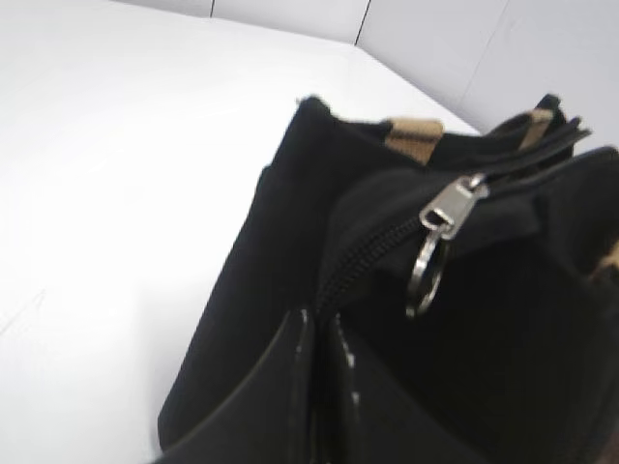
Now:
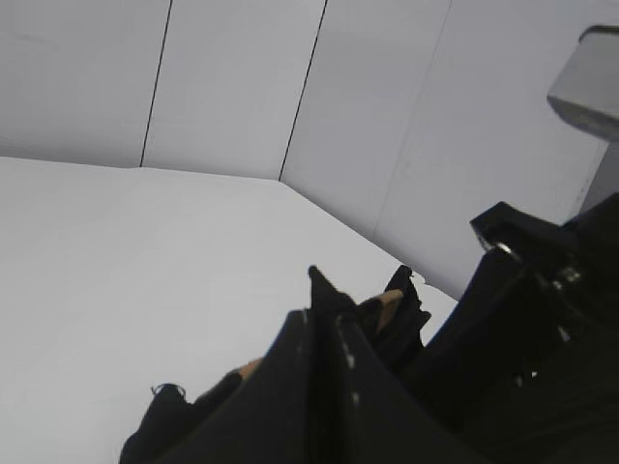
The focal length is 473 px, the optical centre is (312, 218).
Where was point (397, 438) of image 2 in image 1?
on the gripper
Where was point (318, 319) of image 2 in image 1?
on the gripper
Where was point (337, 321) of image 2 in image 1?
on the gripper
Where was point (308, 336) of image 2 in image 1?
on the gripper
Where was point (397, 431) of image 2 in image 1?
on the gripper
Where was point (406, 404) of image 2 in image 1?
on the gripper
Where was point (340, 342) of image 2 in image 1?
on the gripper
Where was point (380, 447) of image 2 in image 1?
on the gripper
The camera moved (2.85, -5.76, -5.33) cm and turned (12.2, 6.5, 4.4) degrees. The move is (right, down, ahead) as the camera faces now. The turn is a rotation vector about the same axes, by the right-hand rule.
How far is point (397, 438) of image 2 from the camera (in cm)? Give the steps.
Match in image 1: it moves with the camera, so can't triangulate
Estimated depth: about 6.7 cm
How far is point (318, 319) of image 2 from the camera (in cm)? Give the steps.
Match in image 1: it moves with the camera, so can't triangulate
Estimated depth: about 11.0 cm
